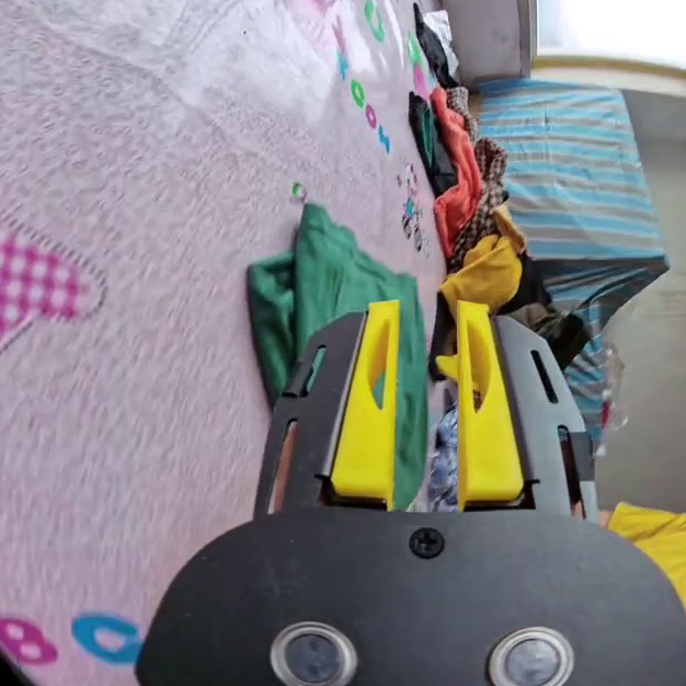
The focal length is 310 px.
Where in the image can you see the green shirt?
[336,301]

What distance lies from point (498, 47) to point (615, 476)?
8.029ft

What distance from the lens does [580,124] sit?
865 millimetres

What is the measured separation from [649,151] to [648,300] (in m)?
1.019

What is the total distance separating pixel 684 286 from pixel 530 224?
1.265 m

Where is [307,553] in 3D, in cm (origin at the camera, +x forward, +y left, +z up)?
(5.1, 0.9, -3.9)

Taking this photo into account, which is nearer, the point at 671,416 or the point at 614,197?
the point at 614,197

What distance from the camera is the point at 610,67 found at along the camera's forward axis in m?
0.733

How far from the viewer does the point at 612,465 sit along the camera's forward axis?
1281 mm

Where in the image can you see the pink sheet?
(106, 138)

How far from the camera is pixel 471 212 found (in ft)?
2.330

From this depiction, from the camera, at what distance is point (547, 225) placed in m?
0.986

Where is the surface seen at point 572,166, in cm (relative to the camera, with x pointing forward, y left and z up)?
(91.0, -94.0, 75.0)

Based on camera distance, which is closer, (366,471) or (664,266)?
(366,471)

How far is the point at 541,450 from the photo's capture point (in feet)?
0.202

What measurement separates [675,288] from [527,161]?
1.279m

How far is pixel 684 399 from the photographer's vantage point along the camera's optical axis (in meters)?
1.043

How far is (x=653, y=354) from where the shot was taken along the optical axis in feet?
3.839

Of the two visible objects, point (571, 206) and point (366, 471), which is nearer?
point (366, 471)
